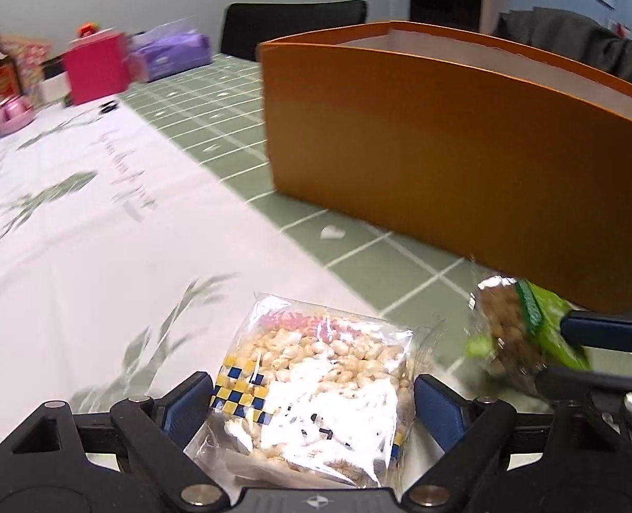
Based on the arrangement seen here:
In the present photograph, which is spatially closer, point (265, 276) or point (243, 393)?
point (243, 393)

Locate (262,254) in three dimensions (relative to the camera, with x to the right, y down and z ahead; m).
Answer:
(-0.033, -0.001, 0.238)

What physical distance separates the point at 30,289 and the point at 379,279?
238 millimetres

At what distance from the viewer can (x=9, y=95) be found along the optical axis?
66.2 cm

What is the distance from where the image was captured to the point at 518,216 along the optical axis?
7.62 inches

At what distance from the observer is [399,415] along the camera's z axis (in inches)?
4.44

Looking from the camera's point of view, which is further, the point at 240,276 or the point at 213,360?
the point at 240,276

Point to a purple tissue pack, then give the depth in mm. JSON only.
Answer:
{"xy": [170, 48], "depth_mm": 658}

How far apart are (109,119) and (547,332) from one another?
58.8cm

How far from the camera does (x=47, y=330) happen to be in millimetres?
192

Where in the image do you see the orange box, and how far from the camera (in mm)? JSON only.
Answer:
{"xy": [471, 161], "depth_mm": 193}

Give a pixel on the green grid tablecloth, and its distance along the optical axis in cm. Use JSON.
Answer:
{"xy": [190, 118], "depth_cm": 45.3}

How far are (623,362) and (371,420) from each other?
167mm

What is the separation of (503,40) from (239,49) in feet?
2.26

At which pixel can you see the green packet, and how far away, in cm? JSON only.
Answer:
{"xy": [524, 326], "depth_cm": 14.2}

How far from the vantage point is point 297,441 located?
104 mm

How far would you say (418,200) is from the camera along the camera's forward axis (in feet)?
0.75

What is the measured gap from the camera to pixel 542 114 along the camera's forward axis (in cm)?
15.6

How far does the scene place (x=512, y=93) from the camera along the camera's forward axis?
6.28 inches

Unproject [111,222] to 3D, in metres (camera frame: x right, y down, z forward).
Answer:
(-0.161, -0.030, 0.276)

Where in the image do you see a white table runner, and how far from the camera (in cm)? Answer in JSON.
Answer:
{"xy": [70, 253], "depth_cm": 24.8}

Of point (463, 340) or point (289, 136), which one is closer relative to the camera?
point (463, 340)

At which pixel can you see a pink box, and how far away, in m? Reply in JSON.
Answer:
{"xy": [95, 68], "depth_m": 0.593}
